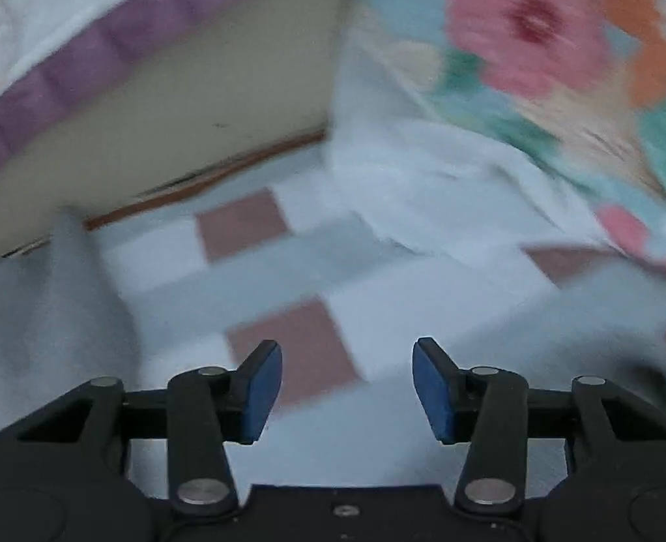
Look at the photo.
<question>Are the camera and the spot at [339, 290] separated by more than 0.2 m? Answer yes or no.</question>
<answer>Yes</answer>
<question>Which one's further back, the spot at [401, 349] or the spot at [576, 29]?</question>
<answer>spot at [576, 29]</answer>
<question>Which one is more distant from the lens: the spot at [58, 488] or the spot at [606, 224]?</question>
<answer>spot at [606, 224]</answer>
<question>In the actual world, the spot at [438, 26] is how far from the spot at [58, 488] (m)?</question>
<answer>0.40</answer>
